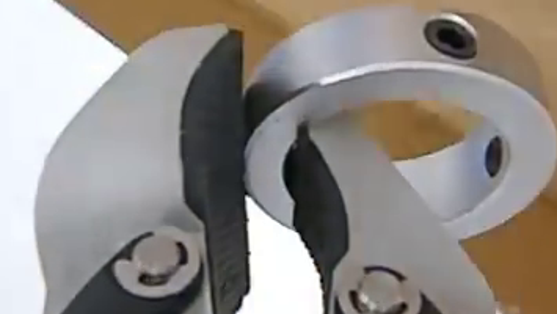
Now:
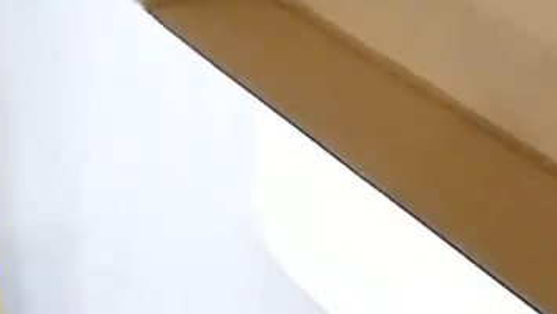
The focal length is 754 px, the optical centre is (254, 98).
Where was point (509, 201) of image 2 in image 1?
hidden
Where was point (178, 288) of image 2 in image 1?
[1, 273]
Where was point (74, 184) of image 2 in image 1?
out of view
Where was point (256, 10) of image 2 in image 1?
out of view
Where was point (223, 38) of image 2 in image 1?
out of view
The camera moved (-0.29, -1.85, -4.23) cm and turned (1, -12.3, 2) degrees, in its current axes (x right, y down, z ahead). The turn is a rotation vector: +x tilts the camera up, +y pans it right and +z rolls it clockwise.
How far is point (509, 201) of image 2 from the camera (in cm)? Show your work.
Same point in image 1: hidden, so can't triangulate
Depth ≈ 27.6 cm
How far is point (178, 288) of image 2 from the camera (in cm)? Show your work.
Same point in image 1: (1, 273)
Lens distortion: small
With the camera's turn undone = (1, 273) rotated by (-1, 12.3, -2) degrees = (177, 284)
Shift in y = 284 − 288 = -4 px, too small to triangulate
Depth ≈ 214.2 cm
